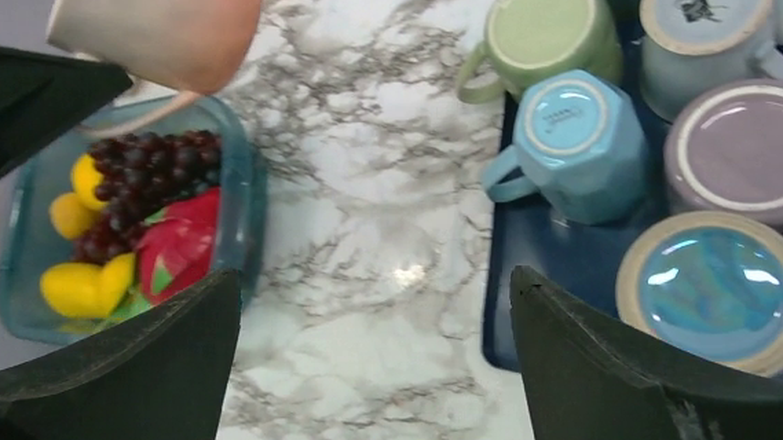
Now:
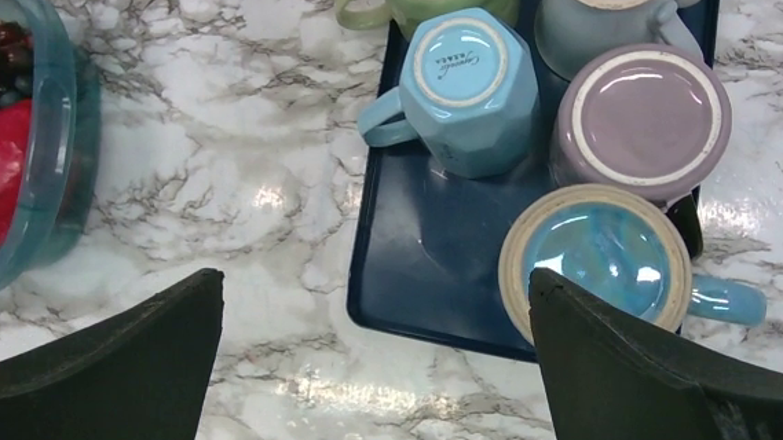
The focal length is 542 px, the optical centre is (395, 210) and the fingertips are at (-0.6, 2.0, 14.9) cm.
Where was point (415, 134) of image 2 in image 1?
[534, 186]
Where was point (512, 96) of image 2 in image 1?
[616, 141]
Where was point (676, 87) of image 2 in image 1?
[780, 115]
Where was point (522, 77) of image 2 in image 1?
[624, 124]
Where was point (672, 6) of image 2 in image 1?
[769, 44]
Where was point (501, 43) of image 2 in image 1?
[600, 95]
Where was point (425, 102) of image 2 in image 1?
[537, 154]
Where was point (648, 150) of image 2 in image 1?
[759, 176]
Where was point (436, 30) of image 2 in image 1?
[542, 93]
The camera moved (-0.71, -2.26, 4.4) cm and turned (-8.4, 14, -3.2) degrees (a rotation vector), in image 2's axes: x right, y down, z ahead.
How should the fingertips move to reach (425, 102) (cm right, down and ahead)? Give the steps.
Same point in image 1: (537, 154)
Lens distortion: small
With the camera's turn undone = (537, 154) rotated by (8.4, -14, 3.2) degrees = (408, 79)
Parallax in y = 79 − 102 = -23 px
Pixels from centre = 79 − 210 = -131 px
Depth = (focal length × move down − pixels from centre × move ahead) ÷ parallax = (542 × (-2.26) − (-131) × 4.4) ÷ (-23) = (-1224.92 − (-576.4)) ÷ (-23) = -648.52 ÷ (-23) = 28.2 cm
Right of the camera = (x − centre x) × depth ÷ focal length = (425 − 395) × 28.2 ÷ 542 = 1.6 cm
Down from the camera = (y − centre y) × depth ÷ focal length = (102 − 210) × 28.2 ÷ 542 = -5.6 cm
From the fingertips = (right, down, depth) − fingertips = (1.6, -5.6, 28.2) − (-0.6, 2.0, 14.9) = (2.2, -7.6, 13.3) cm
Would closing now pinch that exact spot? no
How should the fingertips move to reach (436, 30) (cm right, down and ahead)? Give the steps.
Same point in image 1: (542, 93)
Lens distortion: small
With the camera's turn undone = (542, 93) rotated by (8.4, -14, 3.2) degrees = (418, 17)
Parallax in x = 418 − 436 = -18 px
Pixels from centre = 418 − 395 = 23 px
Depth = (focal length × move right − pixels from centre × move ahead) ÷ parallax = (542 × (-0.71) − 23 × 4.4) ÷ (-18) = (-384.82 − 101.2) ÷ (-18) = -486.02 ÷ (-18) = 27.0 cm
Right of the camera = (x − centre x) × depth ÷ focal length = (436 − 395) × 27.0 ÷ 542 = 2.0 cm
Down from the camera = (y − centre y) × depth ÷ focal length = (30 − 210) × 27.0 ÷ 542 = -9.0 cm
From the fingertips = (right, down, depth) − fingertips = (2.0, -9.0, 27.0) − (-0.6, 2.0, 14.9) = (2.6, -11.0, 12.1) cm
Would closing now pinch that exact spot? no
